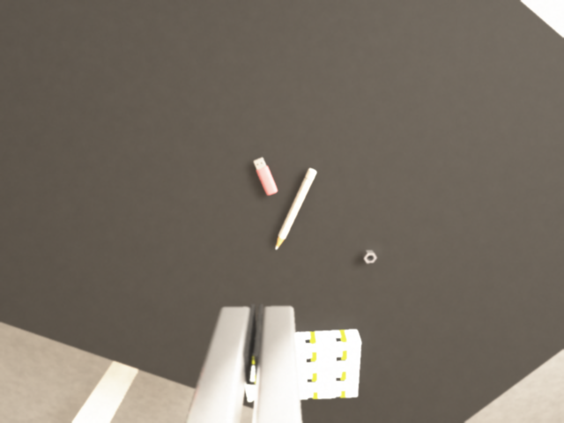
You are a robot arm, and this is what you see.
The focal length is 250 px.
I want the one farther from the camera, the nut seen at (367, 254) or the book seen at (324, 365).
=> book
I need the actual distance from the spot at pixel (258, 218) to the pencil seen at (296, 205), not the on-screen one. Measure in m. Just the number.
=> 0.058
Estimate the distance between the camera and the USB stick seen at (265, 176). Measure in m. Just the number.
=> 0.316
